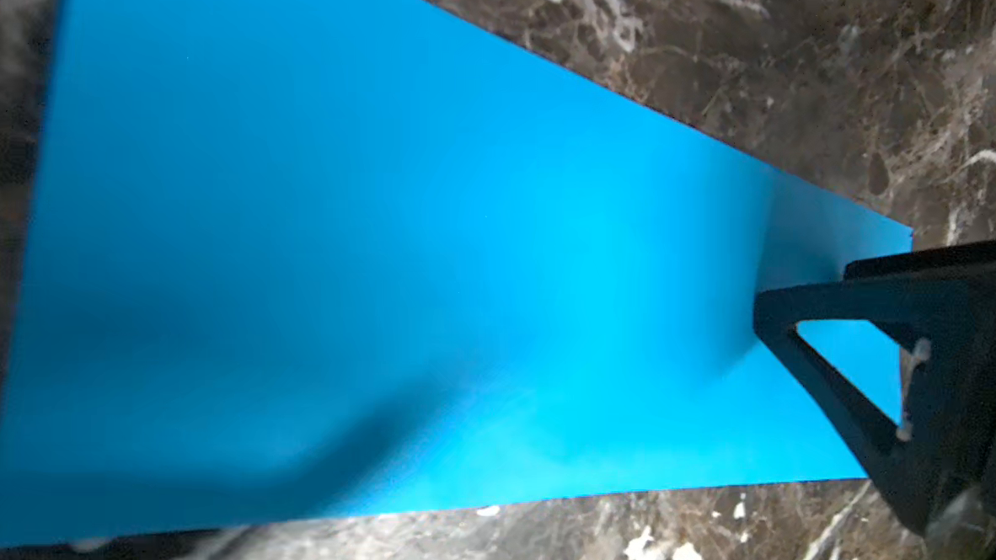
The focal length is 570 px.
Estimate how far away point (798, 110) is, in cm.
20.7
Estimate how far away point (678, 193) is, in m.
0.173
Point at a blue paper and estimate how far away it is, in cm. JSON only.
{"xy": [392, 273], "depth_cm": 12.5}
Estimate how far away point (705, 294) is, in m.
0.183
